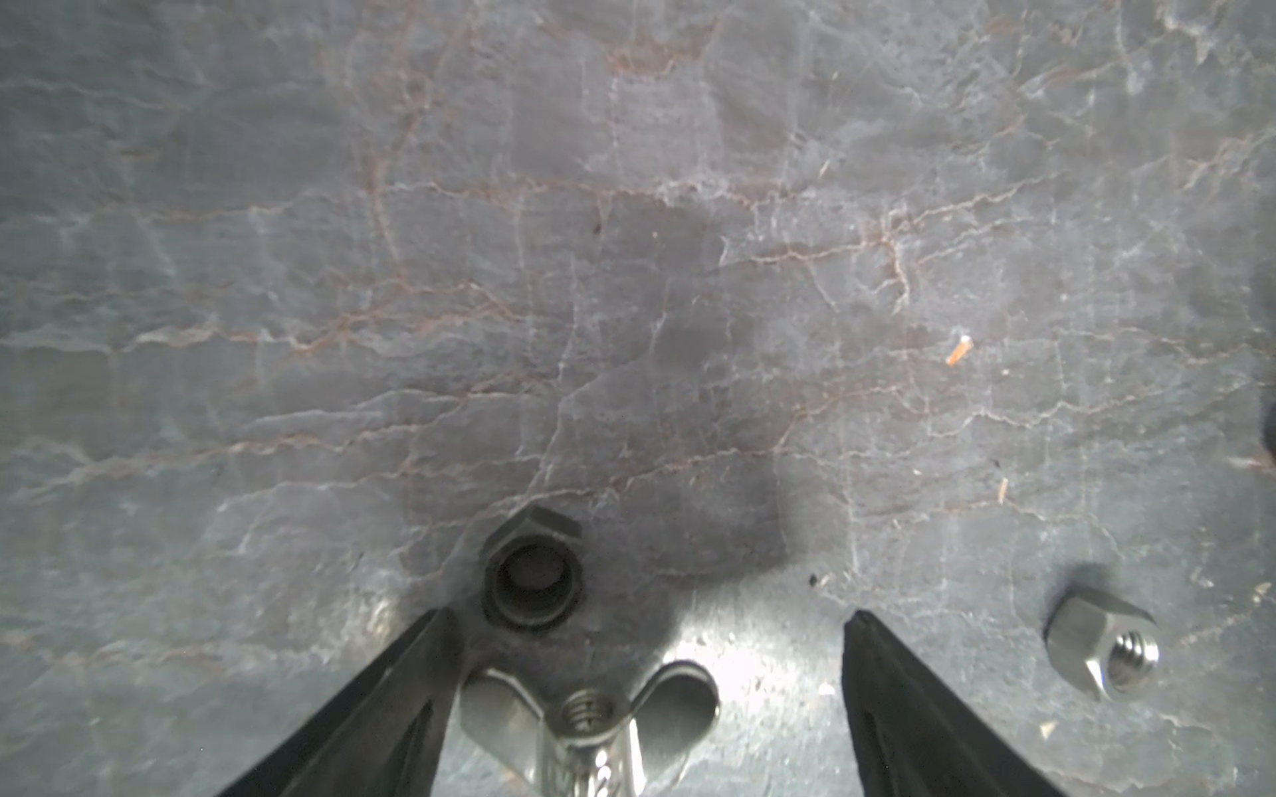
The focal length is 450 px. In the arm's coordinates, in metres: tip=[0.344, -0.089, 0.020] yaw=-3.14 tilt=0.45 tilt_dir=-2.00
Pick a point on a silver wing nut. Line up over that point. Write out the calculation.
Silver wing nut: pixel (587, 718)
Where the gripper would land: (632, 611)
Offset right in the picture ≈ -0.011 m
Offset up in the picture ≈ -0.016 m
Picture right, in the arm's axes = (cos(yaw), sin(yaw)) = (cos(-3.14), sin(-3.14)) = (-1.000, -0.002)
Picture up, in the arm's axes = (-sin(yaw), cos(yaw)) = (0.002, -1.000)
Move = offset right · picture right + offset up · picture up = -0.011 · (-1.000, -0.002) + (-0.016) · (0.002, -1.000) = (0.011, 0.016) m
New position = tip + move = (0.344, -0.089) + (0.011, 0.016) = (0.355, -0.073) m
Length of the move = √(0.011² + 0.016²) = 0.019 m
Lined up before the move (within 0.02 m)? 0.019 < 0.02, so yes
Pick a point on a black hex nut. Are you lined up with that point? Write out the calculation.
Black hex nut: pixel (532, 576)
Where the gripper would land: (632, 611)
Offset right in the picture ≈ -0.022 m
Offset up in the picture ≈ 0.013 m
Picture right, in the arm's axes = (cos(yaw), sin(yaw)) = (cos(-3.14), sin(-3.14)) = (-1.000, -0.002)
Picture up, in the arm's axes = (-sin(yaw), cos(yaw)) = (0.002, -1.000)
Move = offset right · picture right + offset up · picture up = -0.022 · (-1.000, -0.002) + 0.013 · (0.002, -1.000) = (0.022, -0.013) m
New position = tip + move = (0.344, -0.089) + (0.022, -0.013) = (0.366, -0.102) m
Length of the move = √(0.022² + (-0.013)²) = 0.026 m
Lined up (within 0.02 m)? 0.026 ≥ 0.02, so no
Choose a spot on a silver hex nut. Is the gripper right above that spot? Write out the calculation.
Silver hex nut: pixel (1105, 648)
Where the gripper would land: (632, 611)
Offset right in the picture ≈ 0.125 m
Offset up in the picture ≈ -0.017 m
Picture right, in the arm's axes = (cos(yaw), sin(yaw)) = (cos(-3.14), sin(-3.14)) = (-1.000, -0.002)
Picture up, in the arm's axes = (-sin(yaw), cos(yaw)) = (0.002, -1.000)
Move = offset right · picture right + offset up · picture up = 0.125 · (-1.000, -0.002) + (-0.017) · (0.002, -1.000) = (-0.125, 0.017) m
New position = tip + move = (0.344, -0.089) + (-0.125, 0.017) = (0.219, -0.072) m
Length of the move = √((-0.125)² + 0.017²) = 0.126 m
Lined up (within 0.02 m)? 0.126 ≥ 0.02, so no
